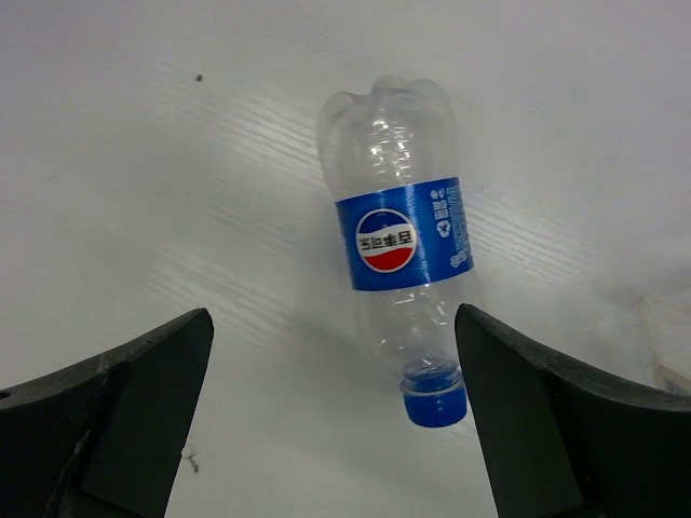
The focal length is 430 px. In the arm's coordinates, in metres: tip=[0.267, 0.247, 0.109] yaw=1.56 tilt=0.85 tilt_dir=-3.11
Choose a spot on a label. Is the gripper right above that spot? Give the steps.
Label: at (404, 232)
Spot straight below the gripper: (347, 292)
Error right in the image ≈ 0.028 m
Error up in the image ≈ 0.030 m
Image right, in the arm's axes = (cos(yaw), sin(yaw)) = (cos(1.56), sin(1.56)) = (0.011, 1.000)
Image up, in the arm's axes = (-sin(yaw), cos(yaw)) = (-1.000, 0.011)
Move = error right × image right + error up × image up = 0.028 × (0.011, 1.000) + 0.030 × (-1.000, 0.011) = (-0.030, 0.028) m
New position = tip + move = (0.267, 0.247) + (-0.030, 0.028) = (0.237, 0.275) m
Distance to move = √((-0.030)² + 0.028²) = 0.041 m
Lined up (within 0.02 m)? 0.041 ≥ 0.02, so no
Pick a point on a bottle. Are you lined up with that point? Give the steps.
Bottle: at (384, 140)
Spot straight below the gripper: (347, 292)
Error right in the image ≈ 0.020 m
Error up in the image ≈ 0.068 m
Image right, in the arm's axes = (cos(yaw), sin(yaw)) = (cos(1.56), sin(1.56)) = (0.011, 1.000)
Image up, in the arm's axes = (-sin(yaw), cos(yaw)) = (-1.000, 0.011)
Move = error right × image right + error up × image up = 0.020 × (0.011, 1.000) + 0.068 × (-1.000, 0.011) = (-0.068, 0.021) m
New position = tip + move = (0.267, 0.247) + (-0.068, 0.021) = (0.199, 0.268) m
Distance to move = √((-0.068)² + 0.021²) = 0.071 m
Lined up (within 0.02 m)? 0.071 ≥ 0.02, so no
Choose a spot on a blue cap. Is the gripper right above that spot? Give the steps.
Blue cap: at (433, 387)
Spot straight below the gripper: (347, 292)
Error right in the image ≈ 0.042 m
Error up in the image ≈ -0.042 m
Image right, in the arm's axes = (cos(yaw), sin(yaw)) = (cos(1.56), sin(1.56)) = (0.011, 1.000)
Image up, in the arm's axes = (-sin(yaw), cos(yaw)) = (-1.000, 0.011)
Move = error right × image right + error up × image up = 0.042 × (0.011, 1.000) + (-0.042) × (-1.000, 0.011) = (0.042, 0.042) m
New position = tip + move = (0.267, 0.247) + (0.042, 0.042) = (0.309, 0.289) m
Distance to move = √(0.042² + 0.042²) = 0.059 m
Lined up (within 0.02 m)? 0.059 ≥ 0.02, so no
